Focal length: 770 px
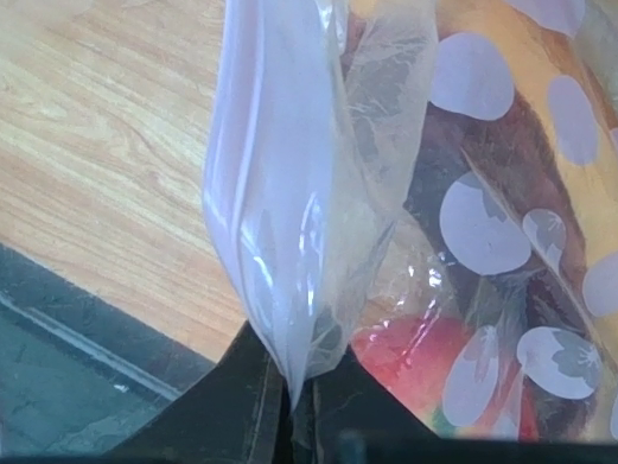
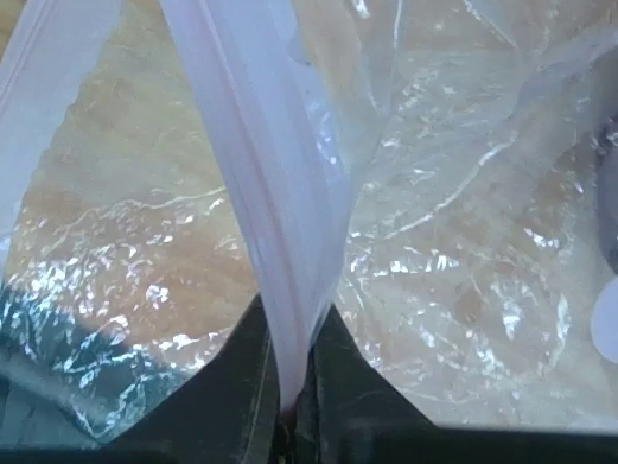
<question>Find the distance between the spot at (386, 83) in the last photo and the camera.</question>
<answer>21.1cm</answer>
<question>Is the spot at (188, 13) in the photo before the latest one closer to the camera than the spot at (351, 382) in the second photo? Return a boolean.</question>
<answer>false</answer>
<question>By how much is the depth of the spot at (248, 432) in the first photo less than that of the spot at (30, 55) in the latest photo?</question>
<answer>12.5cm</answer>
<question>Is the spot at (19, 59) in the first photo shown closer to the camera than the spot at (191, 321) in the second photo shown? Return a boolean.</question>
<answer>false</answer>
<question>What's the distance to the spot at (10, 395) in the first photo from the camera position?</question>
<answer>42.2cm</answer>
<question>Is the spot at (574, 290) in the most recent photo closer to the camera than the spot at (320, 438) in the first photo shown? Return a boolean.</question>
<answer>false</answer>
